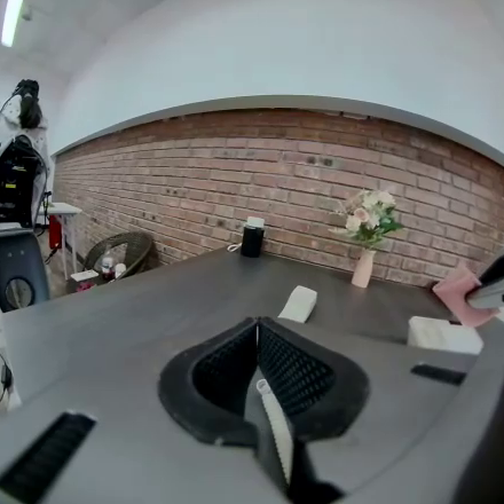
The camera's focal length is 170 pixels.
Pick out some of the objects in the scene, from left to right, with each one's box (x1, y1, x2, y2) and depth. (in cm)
black cylindrical container: [241, 226, 265, 258], 66.0 cm
white plastic object: [278, 285, 317, 323], 31.3 cm
flower bouquet: [331, 190, 403, 288], 43.9 cm
pink flower vase: [352, 249, 375, 289], 52.1 cm

